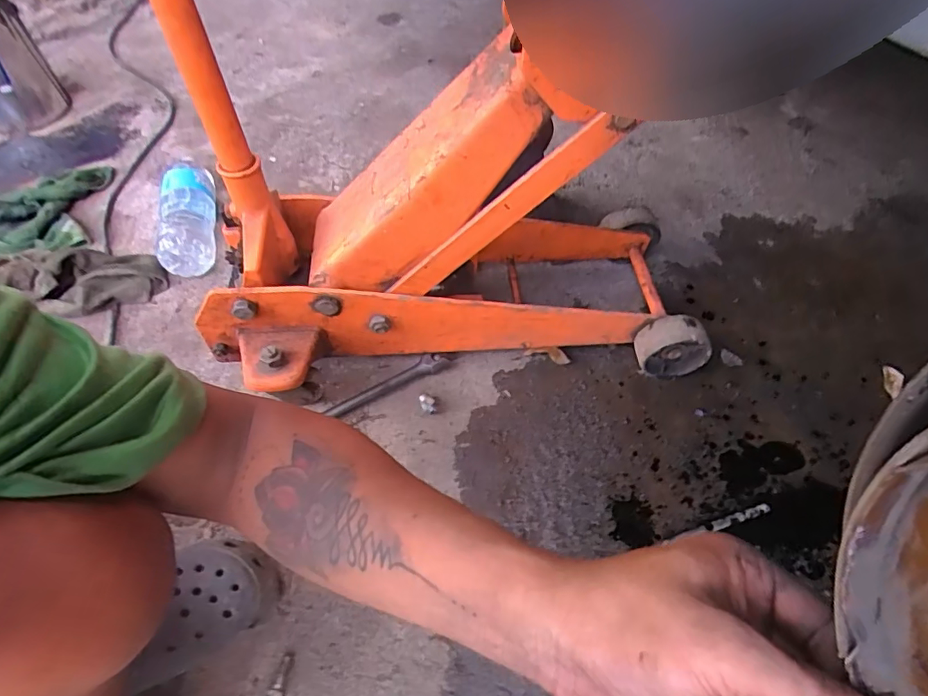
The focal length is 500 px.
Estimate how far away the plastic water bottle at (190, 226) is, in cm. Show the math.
Opposite edges: (186, 162), (185, 277)
Actual size ≈ 18.3 cm
Apparent size = sqrt((186 - 185)^2 + (277 - 162)^2) = 115 px
Distance = focal length * actual size / apparent size = 500 * 18.3 / 115 = 79.6 cm
